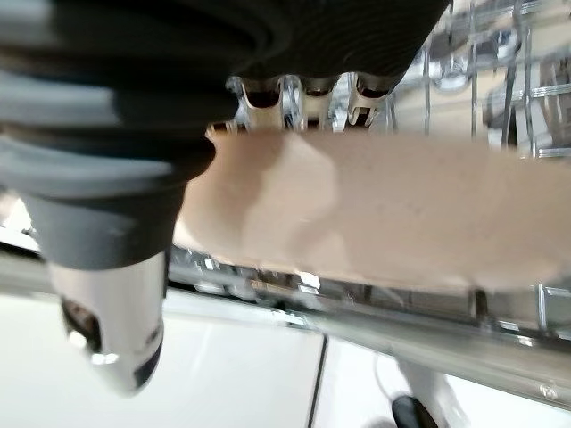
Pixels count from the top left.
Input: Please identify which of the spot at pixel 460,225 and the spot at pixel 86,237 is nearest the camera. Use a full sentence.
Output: Between the spot at pixel 86,237 and the spot at pixel 460,225, the nearer to the camera turns out to be the spot at pixel 86,237.
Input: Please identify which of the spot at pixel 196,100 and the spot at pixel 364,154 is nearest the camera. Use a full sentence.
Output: Between the spot at pixel 364,154 and the spot at pixel 196,100, the nearer to the camera turns out to be the spot at pixel 196,100.
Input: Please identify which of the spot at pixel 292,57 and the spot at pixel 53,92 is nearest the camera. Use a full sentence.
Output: Between the spot at pixel 53,92 and the spot at pixel 292,57, the nearer to the camera turns out to be the spot at pixel 53,92.
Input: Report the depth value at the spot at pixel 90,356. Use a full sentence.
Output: Seen from the camera, the spot at pixel 90,356 lies at a depth of 7.8 cm.
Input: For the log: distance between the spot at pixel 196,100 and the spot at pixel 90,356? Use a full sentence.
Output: distance from the spot at pixel 196,100 to the spot at pixel 90,356 is roughly 7.4 cm
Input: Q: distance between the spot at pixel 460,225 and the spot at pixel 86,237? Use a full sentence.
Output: The distance from the spot at pixel 460,225 to the spot at pixel 86,237 is 10.4 cm.
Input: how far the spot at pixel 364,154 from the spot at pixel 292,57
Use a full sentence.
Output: distance from the spot at pixel 364,154 to the spot at pixel 292,57 is roughly 3.8 cm
